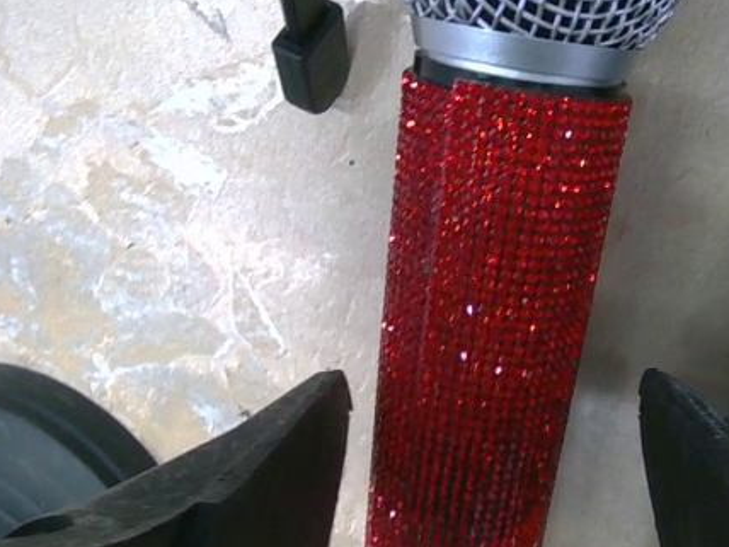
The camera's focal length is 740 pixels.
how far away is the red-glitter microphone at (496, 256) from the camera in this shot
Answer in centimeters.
The camera is 11.1 cm from the red-glitter microphone at (496, 256).
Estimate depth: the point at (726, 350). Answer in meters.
I'd estimate 0.147 m.
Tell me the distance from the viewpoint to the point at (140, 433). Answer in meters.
It's 0.216 m away.
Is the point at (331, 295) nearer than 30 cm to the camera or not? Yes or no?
yes
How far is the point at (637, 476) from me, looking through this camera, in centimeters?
16.4 cm from the camera.
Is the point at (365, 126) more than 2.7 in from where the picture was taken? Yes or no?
yes
